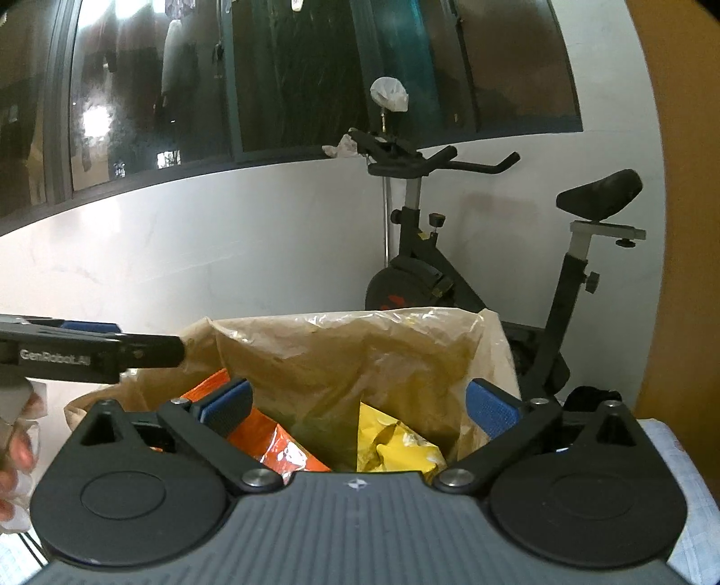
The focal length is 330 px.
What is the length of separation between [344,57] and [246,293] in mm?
1410

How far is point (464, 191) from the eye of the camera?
1.276 m

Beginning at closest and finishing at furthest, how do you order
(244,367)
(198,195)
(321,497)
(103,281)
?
(321,497)
(244,367)
(103,281)
(198,195)

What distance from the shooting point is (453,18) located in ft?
3.730

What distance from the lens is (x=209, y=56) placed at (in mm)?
1112

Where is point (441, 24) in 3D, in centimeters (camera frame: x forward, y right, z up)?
(123.0, 41.5, 137.0)

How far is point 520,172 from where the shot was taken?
103.9cm

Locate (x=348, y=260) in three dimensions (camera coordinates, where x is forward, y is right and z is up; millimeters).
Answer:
(1528, -46, 164)

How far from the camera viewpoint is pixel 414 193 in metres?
1.166

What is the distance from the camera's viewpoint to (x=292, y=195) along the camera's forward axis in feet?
4.281

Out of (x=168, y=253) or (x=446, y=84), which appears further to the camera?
(x=446, y=84)

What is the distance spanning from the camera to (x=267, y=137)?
4.406 feet

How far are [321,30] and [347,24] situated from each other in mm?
219

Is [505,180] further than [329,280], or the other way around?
[329,280]

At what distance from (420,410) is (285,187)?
1.190 meters

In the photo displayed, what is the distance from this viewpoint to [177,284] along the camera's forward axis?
1060 mm

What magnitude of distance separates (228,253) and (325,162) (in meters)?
0.583

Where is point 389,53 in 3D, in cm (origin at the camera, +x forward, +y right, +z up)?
(157.9, 17.9, 142.7)

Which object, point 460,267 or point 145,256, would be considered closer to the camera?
point 145,256

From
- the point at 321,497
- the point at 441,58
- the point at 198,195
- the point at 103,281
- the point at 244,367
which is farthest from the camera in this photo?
the point at 441,58

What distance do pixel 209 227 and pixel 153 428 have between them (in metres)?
1.178

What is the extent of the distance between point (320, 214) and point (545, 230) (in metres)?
0.908

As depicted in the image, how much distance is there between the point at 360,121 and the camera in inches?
64.81
